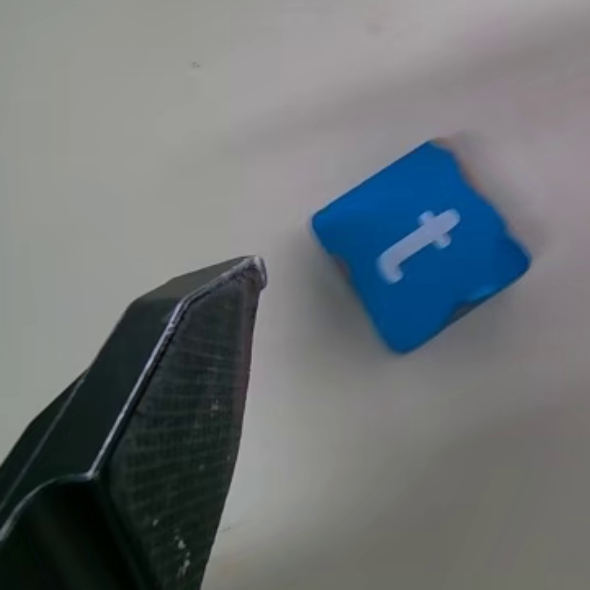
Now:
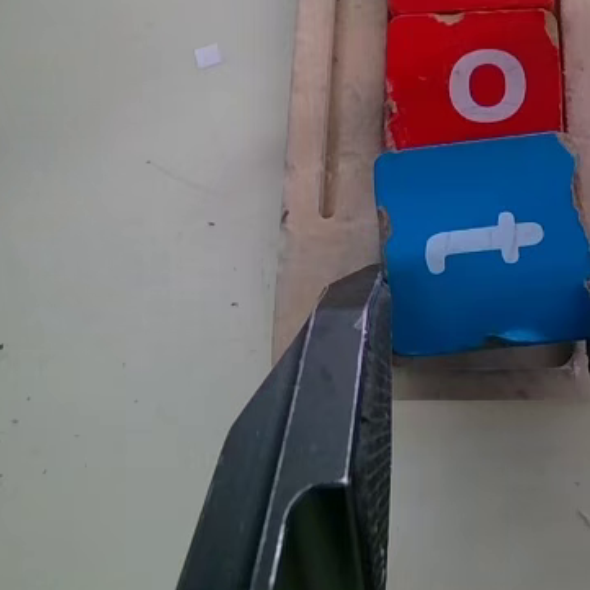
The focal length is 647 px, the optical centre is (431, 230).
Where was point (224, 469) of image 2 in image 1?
on the gripper
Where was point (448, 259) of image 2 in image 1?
moved
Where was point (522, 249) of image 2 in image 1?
moved
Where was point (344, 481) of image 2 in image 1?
on the gripper
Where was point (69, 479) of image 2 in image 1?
out of view
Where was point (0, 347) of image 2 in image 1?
out of view
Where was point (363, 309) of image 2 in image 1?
on the gripper
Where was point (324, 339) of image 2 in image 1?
on the gripper
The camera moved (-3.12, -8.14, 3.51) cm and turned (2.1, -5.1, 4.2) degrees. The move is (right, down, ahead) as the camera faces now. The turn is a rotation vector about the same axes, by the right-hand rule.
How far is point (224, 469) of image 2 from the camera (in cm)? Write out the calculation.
In image 1: it moves with the camera, so can't triangulate
Depth ~ 6.1 cm
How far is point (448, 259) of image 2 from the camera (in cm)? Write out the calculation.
In image 1: it moved, so can't triangulate
Depth ~ 9.6 cm
